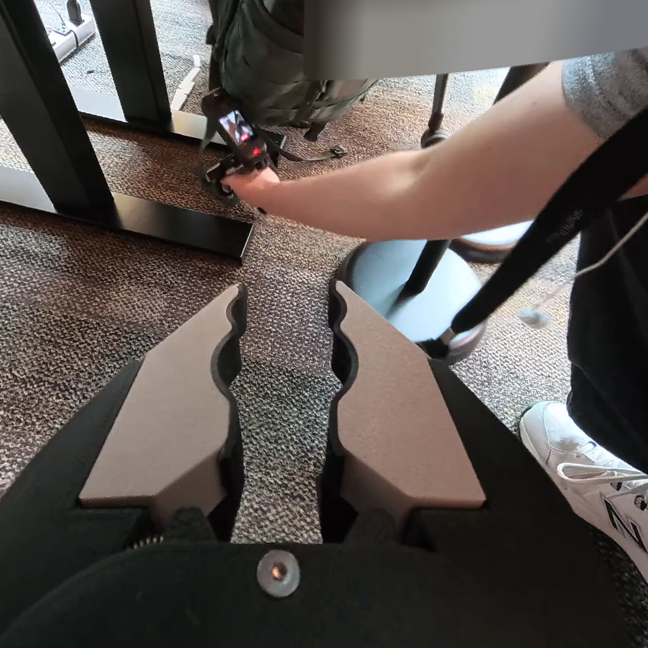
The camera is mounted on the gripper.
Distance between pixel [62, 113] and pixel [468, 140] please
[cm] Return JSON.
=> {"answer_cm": 48.3}
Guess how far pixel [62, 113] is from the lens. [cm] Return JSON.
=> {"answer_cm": 43.1}
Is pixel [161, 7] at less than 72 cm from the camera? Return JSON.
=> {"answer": false}
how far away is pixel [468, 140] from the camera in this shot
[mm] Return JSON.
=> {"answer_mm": 283}
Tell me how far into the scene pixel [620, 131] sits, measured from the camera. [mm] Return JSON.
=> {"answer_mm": 175}
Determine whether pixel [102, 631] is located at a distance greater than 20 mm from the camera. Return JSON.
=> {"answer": true}
